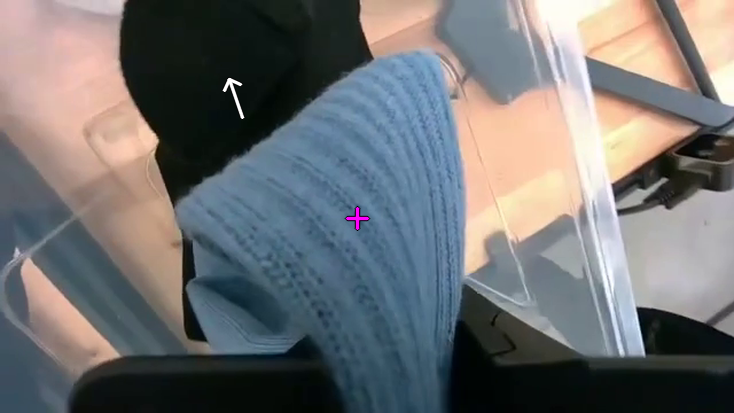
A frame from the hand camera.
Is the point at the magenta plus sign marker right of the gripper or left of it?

left

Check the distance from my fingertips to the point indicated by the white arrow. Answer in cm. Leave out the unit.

7.6

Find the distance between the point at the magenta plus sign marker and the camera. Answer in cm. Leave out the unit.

6.3

